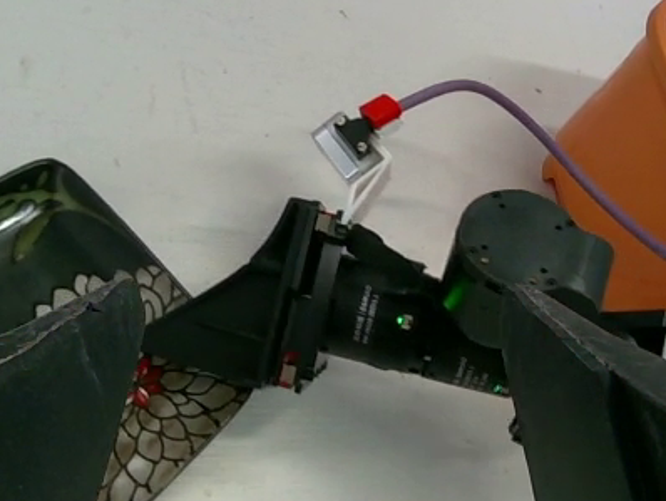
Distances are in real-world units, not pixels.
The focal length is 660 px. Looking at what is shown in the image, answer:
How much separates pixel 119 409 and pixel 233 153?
34.8 cm

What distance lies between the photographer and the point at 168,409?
0.371 m

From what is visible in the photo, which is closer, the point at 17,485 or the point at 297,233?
the point at 17,485

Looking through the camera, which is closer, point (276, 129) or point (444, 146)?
point (276, 129)

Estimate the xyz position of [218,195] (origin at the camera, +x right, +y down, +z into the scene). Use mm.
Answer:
(-78, -38, 451)

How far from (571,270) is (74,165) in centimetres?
31.2

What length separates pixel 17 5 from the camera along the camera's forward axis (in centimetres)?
46.1

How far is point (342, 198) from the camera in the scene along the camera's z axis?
0.487 metres

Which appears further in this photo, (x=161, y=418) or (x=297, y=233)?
(x=161, y=418)

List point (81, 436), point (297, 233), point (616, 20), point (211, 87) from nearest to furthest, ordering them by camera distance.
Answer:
point (81, 436) < point (297, 233) < point (211, 87) < point (616, 20)

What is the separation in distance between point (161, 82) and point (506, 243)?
302 mm

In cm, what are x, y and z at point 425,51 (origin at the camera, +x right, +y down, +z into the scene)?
(8.5, -18.3, 59.4)

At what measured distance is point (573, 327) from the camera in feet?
0.367

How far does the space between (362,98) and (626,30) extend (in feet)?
1.272

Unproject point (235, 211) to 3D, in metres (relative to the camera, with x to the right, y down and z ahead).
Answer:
(-0.067, -0.027, 0.450)

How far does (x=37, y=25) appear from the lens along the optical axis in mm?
459

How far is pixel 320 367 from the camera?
1.236ft

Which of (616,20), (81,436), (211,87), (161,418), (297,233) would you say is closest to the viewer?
(81,436)

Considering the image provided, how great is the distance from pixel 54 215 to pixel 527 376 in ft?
1.088

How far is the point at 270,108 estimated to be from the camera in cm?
50.1

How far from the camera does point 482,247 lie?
282 mm

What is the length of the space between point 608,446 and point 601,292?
0.200 m

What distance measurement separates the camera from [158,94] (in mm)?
470
